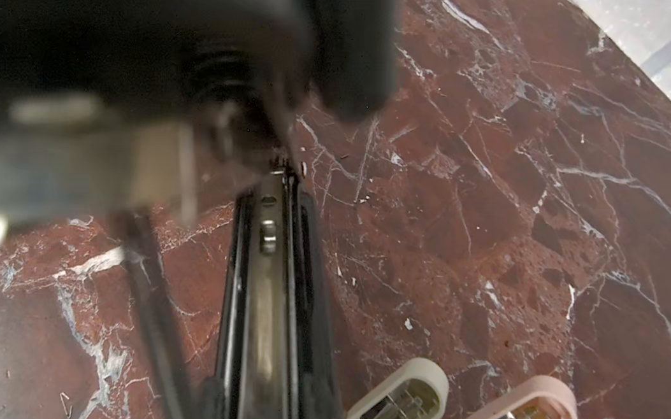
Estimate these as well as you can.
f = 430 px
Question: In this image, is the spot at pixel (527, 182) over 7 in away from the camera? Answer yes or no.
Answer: yes

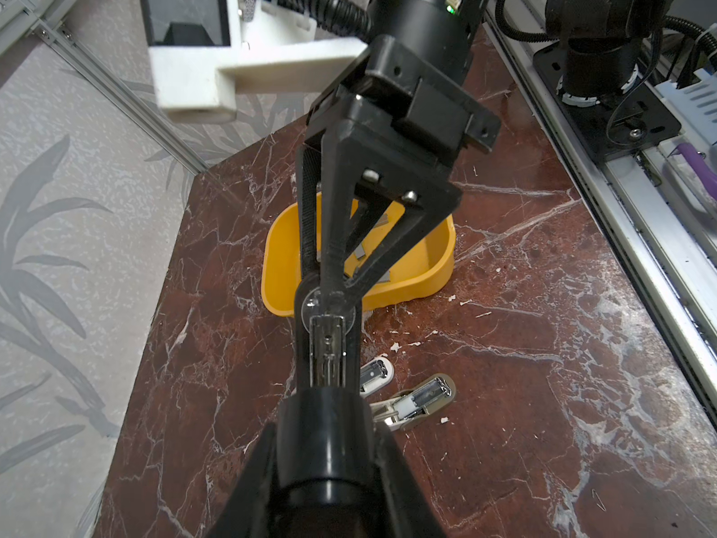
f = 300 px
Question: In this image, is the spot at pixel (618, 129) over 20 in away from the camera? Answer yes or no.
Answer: no

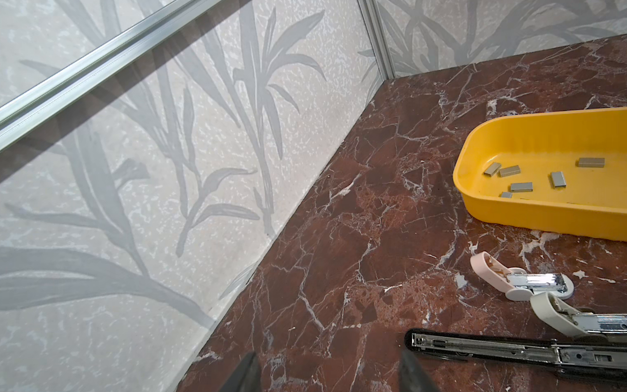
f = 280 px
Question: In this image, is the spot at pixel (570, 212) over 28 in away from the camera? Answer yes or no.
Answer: no

